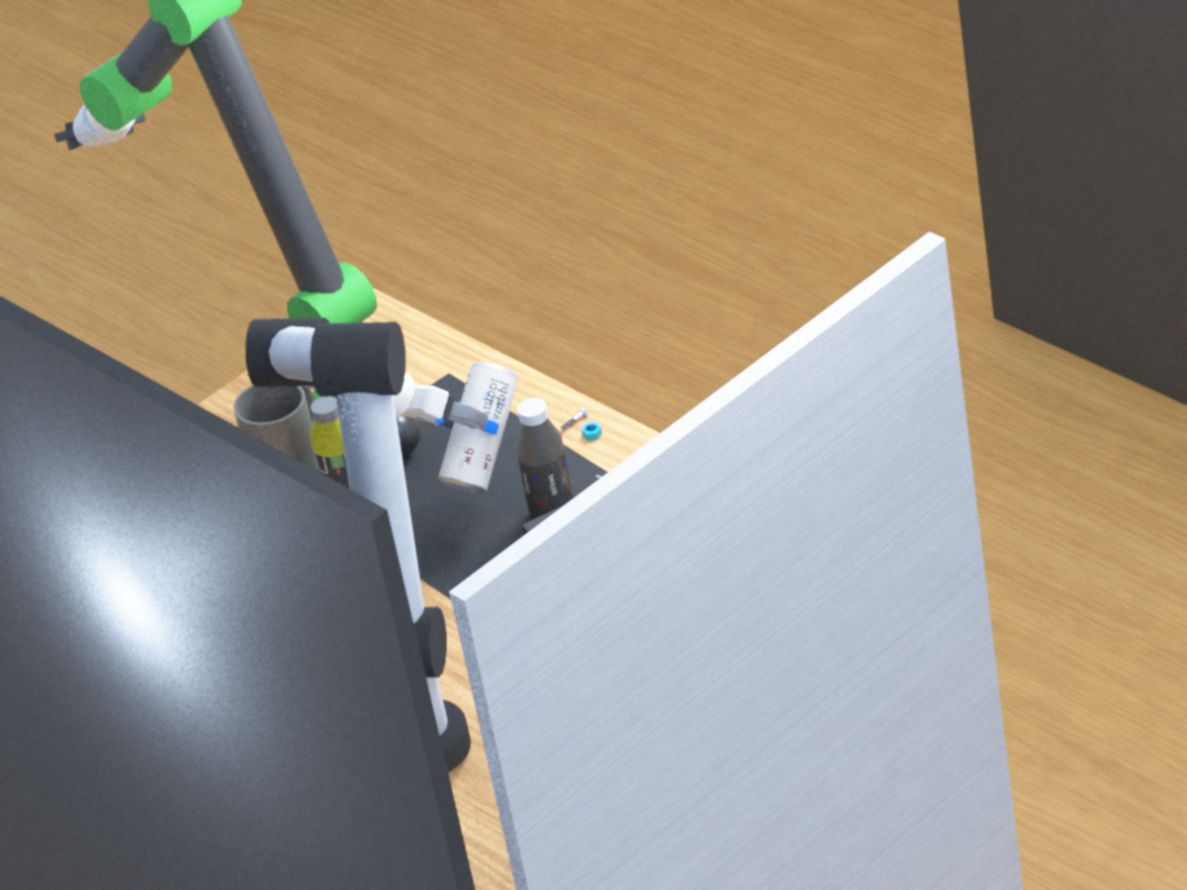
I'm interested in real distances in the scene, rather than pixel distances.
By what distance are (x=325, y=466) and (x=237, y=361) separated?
1.764 meters

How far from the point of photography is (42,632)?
4314mm

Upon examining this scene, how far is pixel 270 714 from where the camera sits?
4.016 metres

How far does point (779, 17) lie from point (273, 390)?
2369 millimetres

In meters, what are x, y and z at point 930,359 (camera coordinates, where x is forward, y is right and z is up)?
(4.149, 0.328, 0.083)

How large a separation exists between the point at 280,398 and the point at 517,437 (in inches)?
12.16

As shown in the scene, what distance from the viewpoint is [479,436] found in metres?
4.516

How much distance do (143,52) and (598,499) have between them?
3.138 ft

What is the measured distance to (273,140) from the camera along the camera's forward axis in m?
4.570

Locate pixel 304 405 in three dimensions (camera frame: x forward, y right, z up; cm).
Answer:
(460.4, -31.3, 4.2)

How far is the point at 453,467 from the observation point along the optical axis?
14.809ft

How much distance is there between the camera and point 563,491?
452.5 cm

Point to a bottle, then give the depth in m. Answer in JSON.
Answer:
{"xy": [541, 460], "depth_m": 4.489}

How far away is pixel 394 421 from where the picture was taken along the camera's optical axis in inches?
161.28

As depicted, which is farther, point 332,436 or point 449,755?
point 332,436

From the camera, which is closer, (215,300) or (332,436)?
(332,436)

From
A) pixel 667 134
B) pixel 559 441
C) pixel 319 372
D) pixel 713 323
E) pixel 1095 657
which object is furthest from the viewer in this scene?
pixel 667 134

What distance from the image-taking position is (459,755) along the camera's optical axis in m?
4.269
